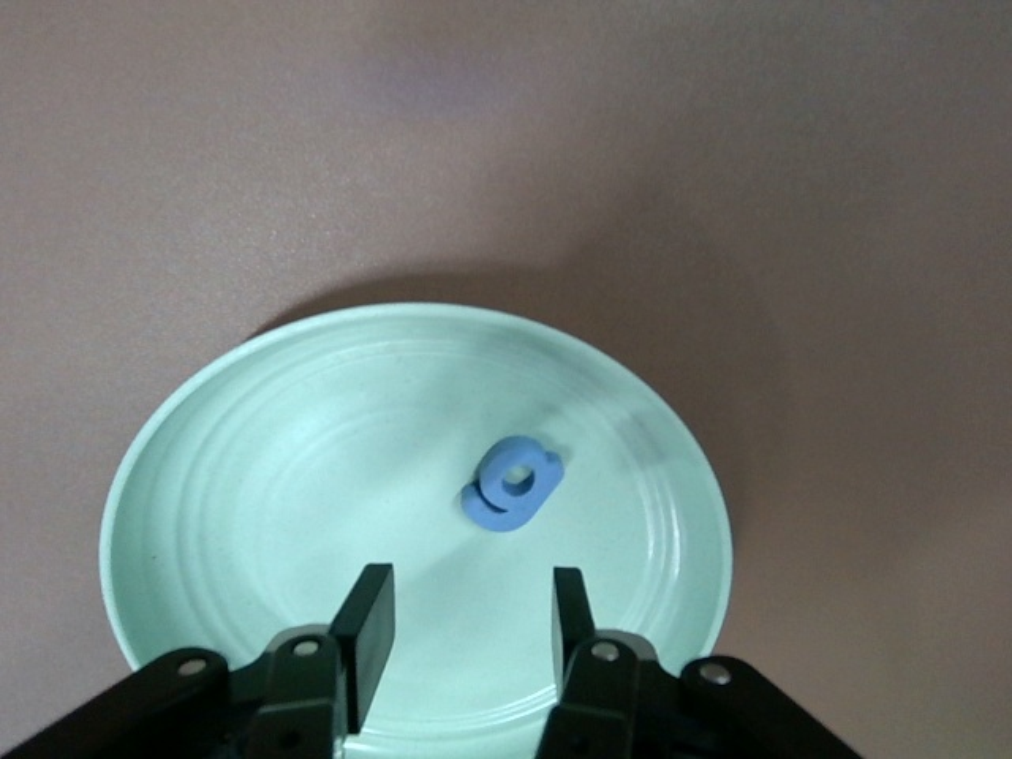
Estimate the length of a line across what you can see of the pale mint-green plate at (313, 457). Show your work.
Actual size ≈ 18.9 cm
Opposite edges: (103, 531), (728, 531)
Size in pixels = 728 - 103 = 625 px
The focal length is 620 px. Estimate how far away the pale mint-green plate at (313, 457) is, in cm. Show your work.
Distance = focal length · actual size / size in pixels = 620 · 18.9 / 625 = 18.7 cm
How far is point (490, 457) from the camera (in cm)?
20.1
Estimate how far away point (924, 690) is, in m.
0.261
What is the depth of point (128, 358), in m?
0.191
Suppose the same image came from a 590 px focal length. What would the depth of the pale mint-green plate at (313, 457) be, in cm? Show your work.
Distance = focal length · actual size / size in pixels = 590 · 18.9 / 625 = 17.8 cm
